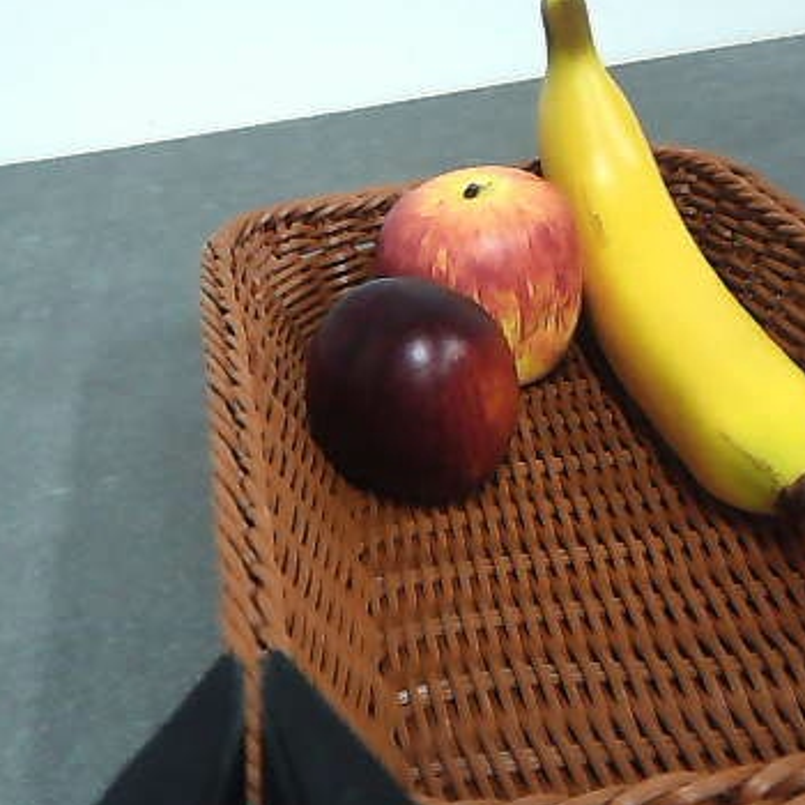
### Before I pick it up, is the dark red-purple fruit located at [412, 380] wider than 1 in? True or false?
true

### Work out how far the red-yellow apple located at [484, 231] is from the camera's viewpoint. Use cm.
32.9 cm

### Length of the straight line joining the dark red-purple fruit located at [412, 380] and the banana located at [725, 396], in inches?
3.3 in

